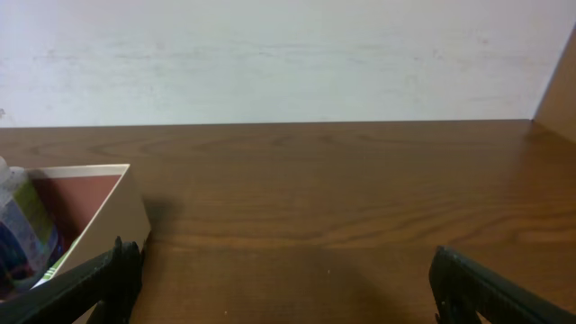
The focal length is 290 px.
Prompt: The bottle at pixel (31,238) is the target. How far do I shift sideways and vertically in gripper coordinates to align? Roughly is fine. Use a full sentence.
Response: In the gripper frame, pointing the fingers straight at the bottle at pixel (31,238) calls for a shift of 24 centimeters left and 11 centimeters down.

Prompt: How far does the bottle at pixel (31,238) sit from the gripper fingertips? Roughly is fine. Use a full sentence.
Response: Measured at the fingertips, my distance to the bottle at pixel (31,238) is 29 centimeters.

